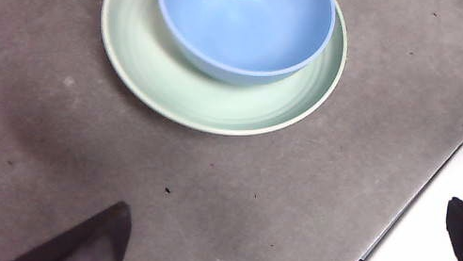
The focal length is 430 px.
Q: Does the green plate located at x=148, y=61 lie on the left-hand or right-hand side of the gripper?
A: left
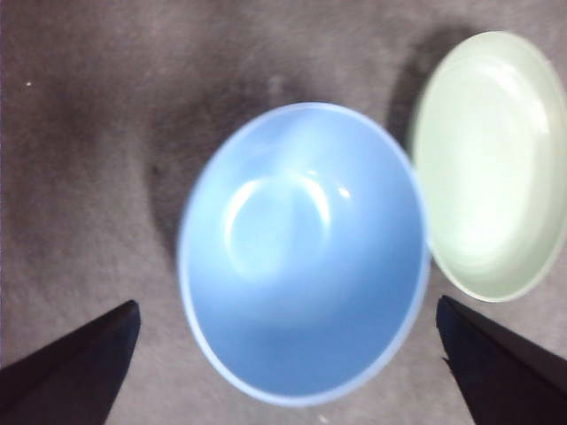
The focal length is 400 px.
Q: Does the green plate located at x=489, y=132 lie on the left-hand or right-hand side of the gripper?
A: right
